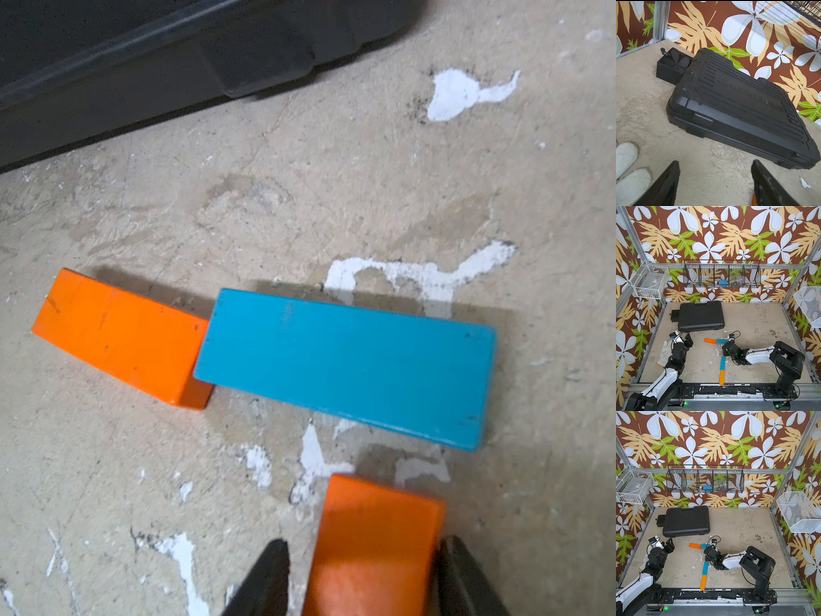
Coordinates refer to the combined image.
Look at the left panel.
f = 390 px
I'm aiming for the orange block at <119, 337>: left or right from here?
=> left
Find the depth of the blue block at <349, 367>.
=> 10.5 centimeters
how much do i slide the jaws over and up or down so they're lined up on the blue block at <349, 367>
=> left by 0.4 centimeters, up by 3.5 centimeters
